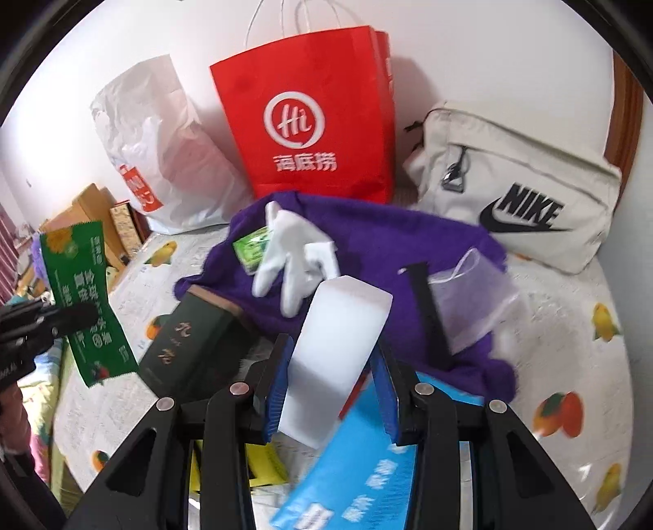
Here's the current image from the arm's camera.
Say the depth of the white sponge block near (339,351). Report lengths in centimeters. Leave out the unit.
9.5
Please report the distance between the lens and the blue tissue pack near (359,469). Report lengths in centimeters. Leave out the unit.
12.6
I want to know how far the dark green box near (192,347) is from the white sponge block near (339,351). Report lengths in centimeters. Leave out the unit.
16.7
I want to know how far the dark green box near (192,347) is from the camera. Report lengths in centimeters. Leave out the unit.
19.6
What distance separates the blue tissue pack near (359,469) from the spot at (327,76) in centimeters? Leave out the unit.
36.8
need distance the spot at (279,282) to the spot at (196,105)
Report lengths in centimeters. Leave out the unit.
41.8
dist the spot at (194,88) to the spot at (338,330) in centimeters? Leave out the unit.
54.7
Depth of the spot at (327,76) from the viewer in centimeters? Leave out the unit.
22.2
